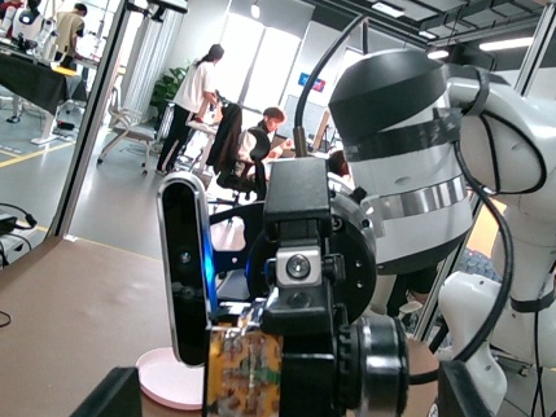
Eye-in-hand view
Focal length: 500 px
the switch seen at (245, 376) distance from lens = 22.8 cm
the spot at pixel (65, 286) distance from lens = 126.4 cm
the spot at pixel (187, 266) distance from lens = 27.0 cm
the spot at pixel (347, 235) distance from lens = 28.1 cm
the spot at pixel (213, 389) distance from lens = 23.4 cm
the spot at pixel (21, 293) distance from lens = 117.2 cm
